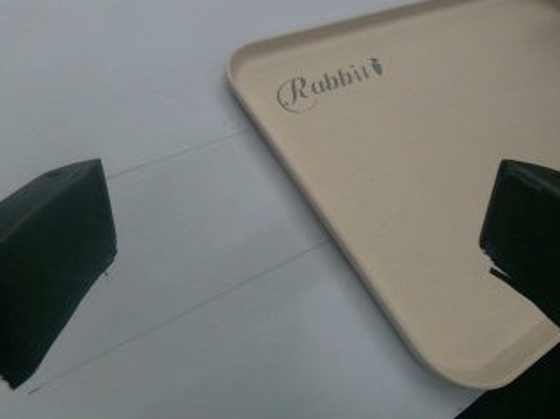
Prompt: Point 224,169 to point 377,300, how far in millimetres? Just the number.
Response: 118

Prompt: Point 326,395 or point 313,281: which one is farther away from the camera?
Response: point 313,281

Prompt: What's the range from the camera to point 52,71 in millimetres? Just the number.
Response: 255

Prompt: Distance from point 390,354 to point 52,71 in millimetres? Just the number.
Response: 274

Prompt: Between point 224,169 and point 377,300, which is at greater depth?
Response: point 224,169

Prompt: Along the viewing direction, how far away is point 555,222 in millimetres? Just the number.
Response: 70

